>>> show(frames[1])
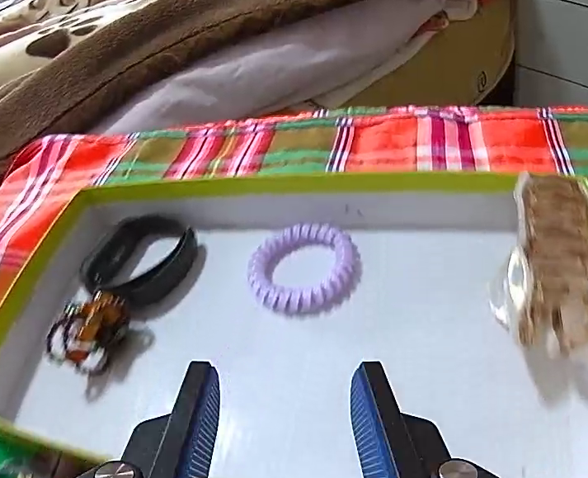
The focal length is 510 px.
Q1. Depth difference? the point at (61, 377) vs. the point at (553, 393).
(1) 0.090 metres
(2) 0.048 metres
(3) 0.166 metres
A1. (2)

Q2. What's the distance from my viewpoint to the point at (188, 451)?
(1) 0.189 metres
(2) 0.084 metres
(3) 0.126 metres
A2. (2)

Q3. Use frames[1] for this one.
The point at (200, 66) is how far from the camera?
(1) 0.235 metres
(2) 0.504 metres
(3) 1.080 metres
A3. (2)

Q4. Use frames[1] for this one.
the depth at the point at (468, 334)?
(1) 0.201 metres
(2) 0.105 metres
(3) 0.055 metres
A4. (1)

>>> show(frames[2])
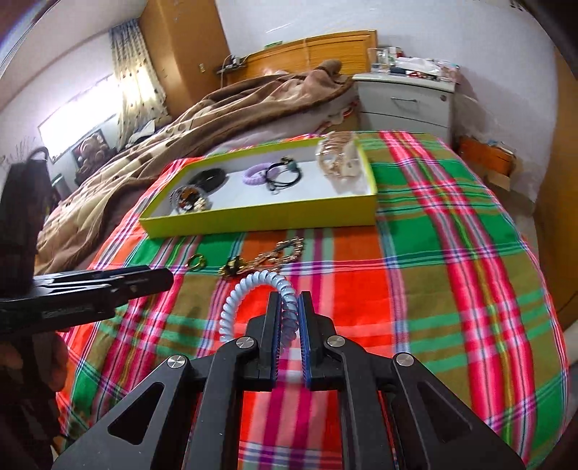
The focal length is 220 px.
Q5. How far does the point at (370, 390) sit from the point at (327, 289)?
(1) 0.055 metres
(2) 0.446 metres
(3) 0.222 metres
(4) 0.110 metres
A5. (4)

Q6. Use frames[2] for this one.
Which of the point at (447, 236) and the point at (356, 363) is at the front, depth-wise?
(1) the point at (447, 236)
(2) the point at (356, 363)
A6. (2)

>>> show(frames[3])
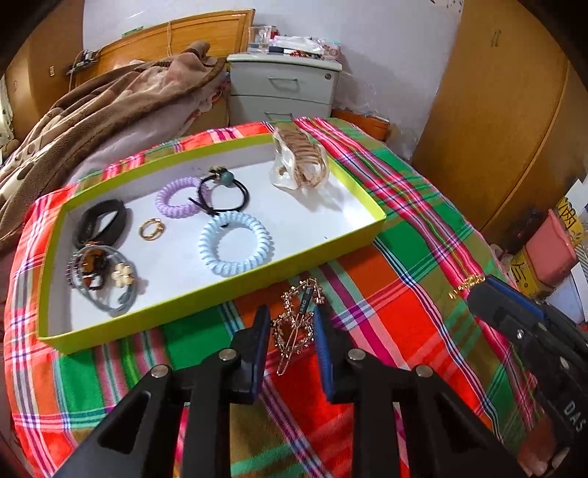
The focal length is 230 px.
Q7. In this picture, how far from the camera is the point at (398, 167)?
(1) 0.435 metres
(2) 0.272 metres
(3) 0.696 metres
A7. (2)

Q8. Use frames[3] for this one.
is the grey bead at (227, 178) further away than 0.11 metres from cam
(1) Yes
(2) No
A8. (1)

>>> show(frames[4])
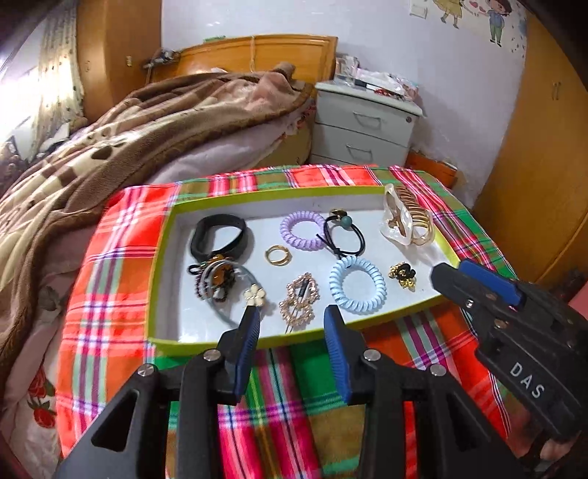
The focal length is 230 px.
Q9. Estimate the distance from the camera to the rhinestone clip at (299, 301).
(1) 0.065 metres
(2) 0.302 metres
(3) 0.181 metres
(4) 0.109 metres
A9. (3)

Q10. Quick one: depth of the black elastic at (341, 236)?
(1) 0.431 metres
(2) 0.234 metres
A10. (2)

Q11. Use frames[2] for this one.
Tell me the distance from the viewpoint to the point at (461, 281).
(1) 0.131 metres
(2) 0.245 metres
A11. (1)

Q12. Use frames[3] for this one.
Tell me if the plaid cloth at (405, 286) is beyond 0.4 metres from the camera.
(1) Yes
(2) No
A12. (2)

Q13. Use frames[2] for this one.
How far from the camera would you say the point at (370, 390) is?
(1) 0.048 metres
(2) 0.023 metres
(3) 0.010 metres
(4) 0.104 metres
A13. (1)

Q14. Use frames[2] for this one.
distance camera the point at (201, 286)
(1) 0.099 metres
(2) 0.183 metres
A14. (2)

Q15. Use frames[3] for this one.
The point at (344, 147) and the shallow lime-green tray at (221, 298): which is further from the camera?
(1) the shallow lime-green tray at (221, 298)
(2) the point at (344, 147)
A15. (2)

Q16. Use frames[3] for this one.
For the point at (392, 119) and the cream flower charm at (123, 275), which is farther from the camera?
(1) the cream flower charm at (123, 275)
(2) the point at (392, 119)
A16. (2)

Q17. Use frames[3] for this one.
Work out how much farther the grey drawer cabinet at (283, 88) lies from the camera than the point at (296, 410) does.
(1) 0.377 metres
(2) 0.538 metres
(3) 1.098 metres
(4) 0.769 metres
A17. (2)

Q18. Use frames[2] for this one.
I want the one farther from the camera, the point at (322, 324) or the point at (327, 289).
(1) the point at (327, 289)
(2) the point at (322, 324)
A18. (1)

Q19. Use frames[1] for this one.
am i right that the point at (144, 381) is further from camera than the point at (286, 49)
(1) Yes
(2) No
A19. (2)

